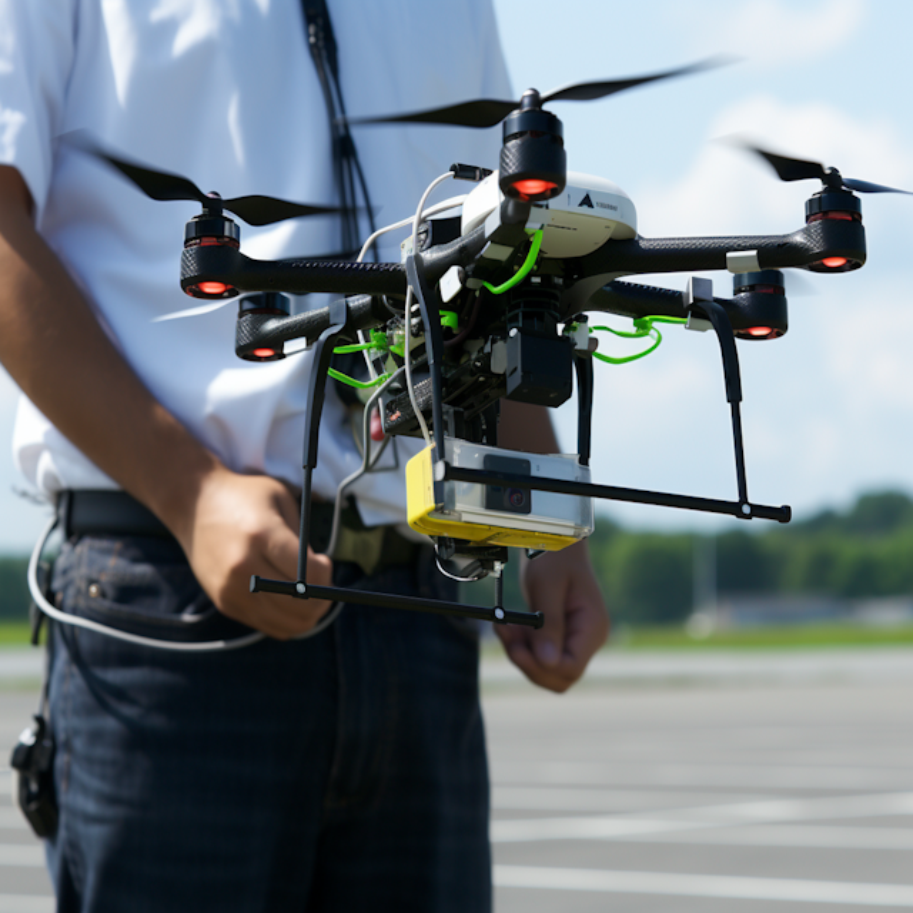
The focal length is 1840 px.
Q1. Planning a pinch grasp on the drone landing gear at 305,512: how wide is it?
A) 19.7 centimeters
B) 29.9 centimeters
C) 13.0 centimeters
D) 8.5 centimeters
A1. A) 19.7 centimeters

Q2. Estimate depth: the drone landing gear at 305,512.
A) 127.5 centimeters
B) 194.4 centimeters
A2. A) 127.5 centimeters

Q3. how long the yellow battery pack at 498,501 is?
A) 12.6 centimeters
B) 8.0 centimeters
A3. A) 12.6 centimeters

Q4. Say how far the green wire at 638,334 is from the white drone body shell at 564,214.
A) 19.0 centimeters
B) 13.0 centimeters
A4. A) 19.0 centimeters

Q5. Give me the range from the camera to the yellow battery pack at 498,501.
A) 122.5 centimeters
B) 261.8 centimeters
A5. A) 122.5 centimeters

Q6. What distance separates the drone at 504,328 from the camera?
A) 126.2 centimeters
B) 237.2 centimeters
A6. A) 126.2 centimeters

